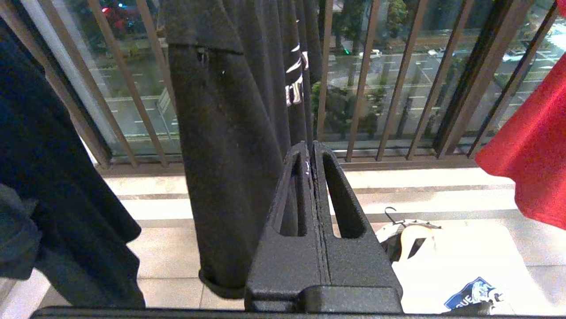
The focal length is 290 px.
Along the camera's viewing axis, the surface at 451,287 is 82.8 cm out.
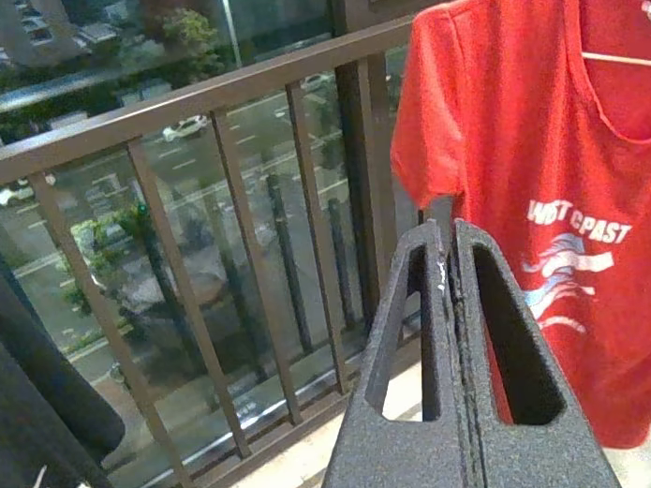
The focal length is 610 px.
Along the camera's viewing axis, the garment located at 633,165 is 62.1 cm out.
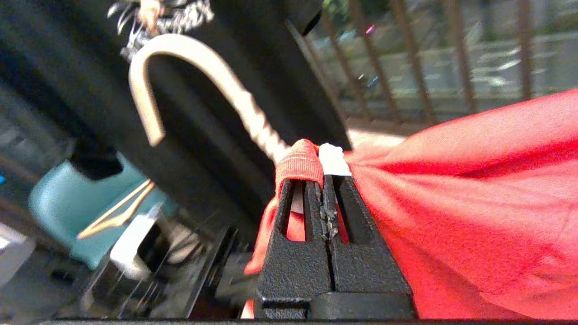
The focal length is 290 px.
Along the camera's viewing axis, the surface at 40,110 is 40.3 cm out.
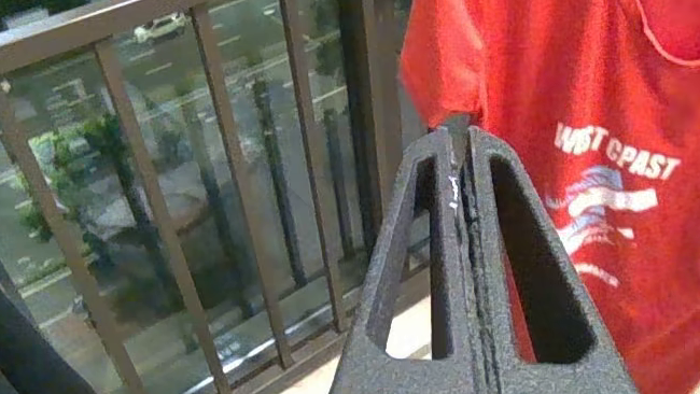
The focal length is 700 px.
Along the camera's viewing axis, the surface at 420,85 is 71.6 cm out.
